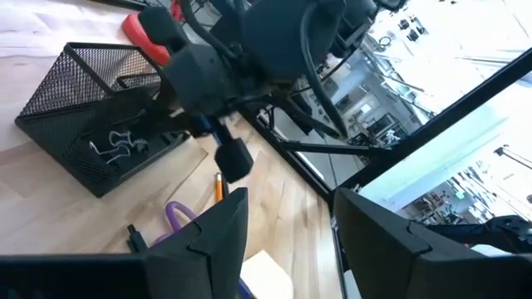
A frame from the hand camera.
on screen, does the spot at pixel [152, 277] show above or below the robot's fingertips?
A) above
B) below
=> B)
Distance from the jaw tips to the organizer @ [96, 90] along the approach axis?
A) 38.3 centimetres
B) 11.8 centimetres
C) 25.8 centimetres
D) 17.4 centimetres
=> D)
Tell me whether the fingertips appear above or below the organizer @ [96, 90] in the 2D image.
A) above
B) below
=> B)
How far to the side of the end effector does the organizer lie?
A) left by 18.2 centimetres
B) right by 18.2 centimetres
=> A)
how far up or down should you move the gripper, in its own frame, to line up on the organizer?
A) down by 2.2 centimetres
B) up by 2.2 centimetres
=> B)
